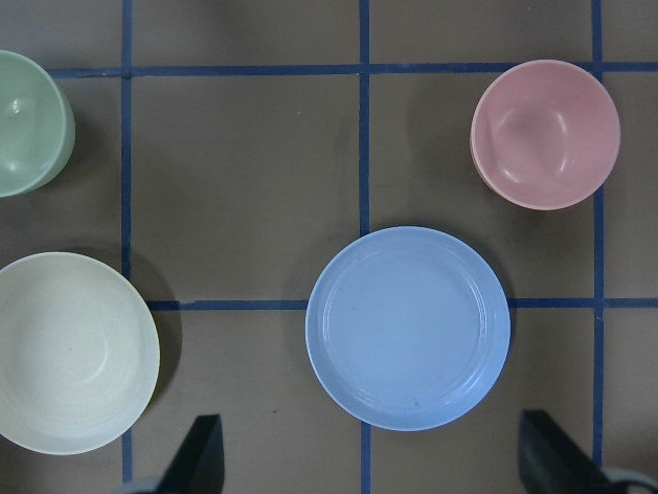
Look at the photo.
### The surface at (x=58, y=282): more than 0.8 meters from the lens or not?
no

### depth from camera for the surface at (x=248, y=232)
0.503 meters

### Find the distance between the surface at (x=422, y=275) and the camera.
0.495 meters

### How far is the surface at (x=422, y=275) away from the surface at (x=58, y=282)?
0.373 meters

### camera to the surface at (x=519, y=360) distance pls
0.499 meters

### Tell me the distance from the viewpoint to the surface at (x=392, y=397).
0.496 meters

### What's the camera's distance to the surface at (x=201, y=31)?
0.501 meters

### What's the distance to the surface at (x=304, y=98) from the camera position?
0.500 meters

